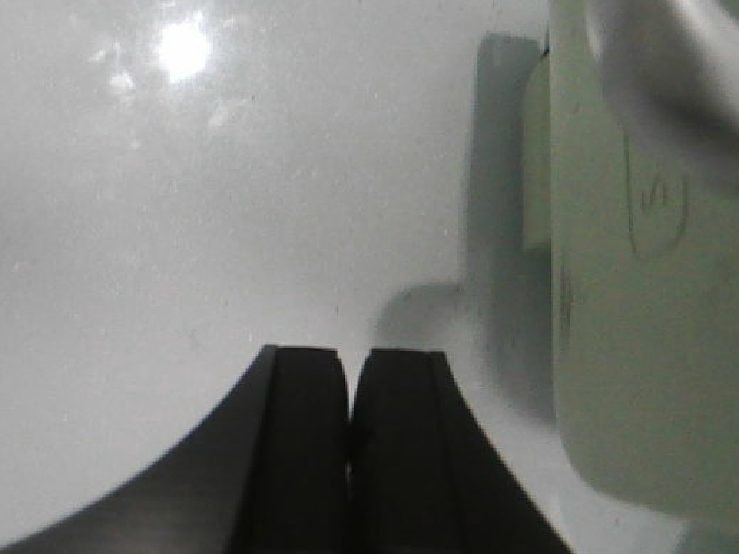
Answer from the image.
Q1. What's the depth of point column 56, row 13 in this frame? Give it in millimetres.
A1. 301 millimetres

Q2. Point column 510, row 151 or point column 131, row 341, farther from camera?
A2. point column 510, row 151

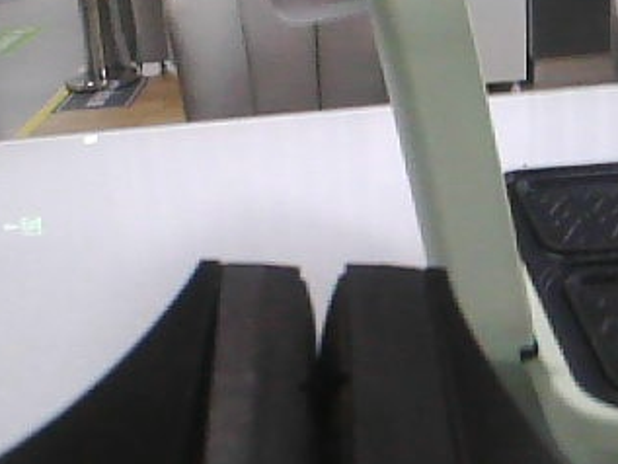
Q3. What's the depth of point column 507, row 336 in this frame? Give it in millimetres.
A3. 358 millimetres

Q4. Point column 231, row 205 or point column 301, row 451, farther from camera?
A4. point column 231, row 205

